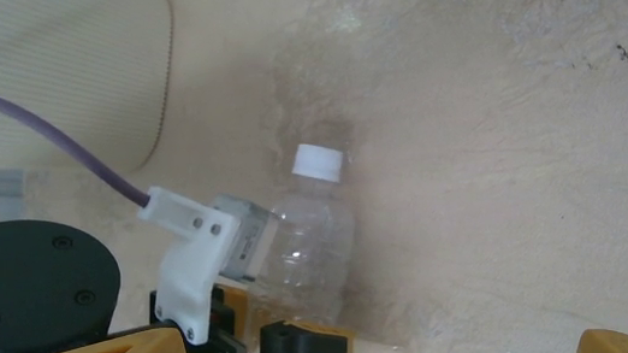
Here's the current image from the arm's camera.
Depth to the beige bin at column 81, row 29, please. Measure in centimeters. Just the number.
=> 39.9
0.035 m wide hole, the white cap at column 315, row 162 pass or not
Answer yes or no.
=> Yes
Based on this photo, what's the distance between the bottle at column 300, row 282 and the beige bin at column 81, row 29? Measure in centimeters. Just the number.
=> 29.4
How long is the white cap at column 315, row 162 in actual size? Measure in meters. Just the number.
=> 0.030
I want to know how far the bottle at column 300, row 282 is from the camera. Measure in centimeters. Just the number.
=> 30.7
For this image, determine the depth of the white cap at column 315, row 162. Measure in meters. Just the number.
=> 0.300
